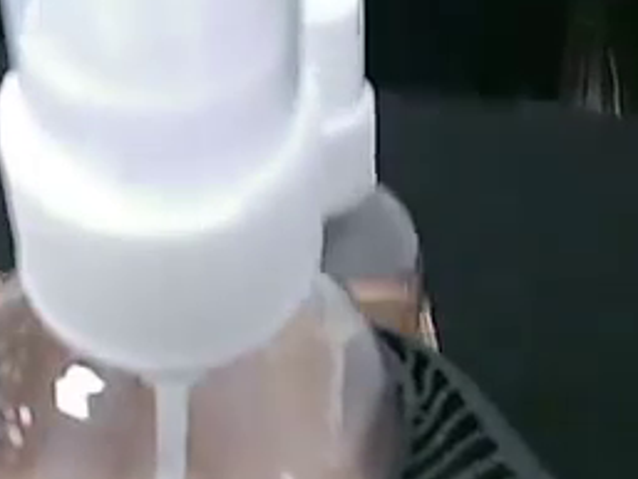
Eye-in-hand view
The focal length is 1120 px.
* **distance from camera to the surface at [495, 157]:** 38.2cm
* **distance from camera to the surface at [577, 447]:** 28.9cm
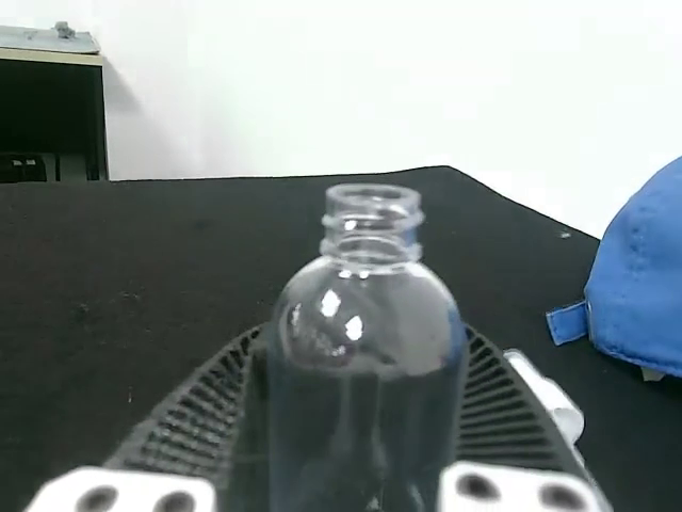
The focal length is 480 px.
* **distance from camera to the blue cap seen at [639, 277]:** 23.5cm
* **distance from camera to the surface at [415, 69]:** 61.2cm
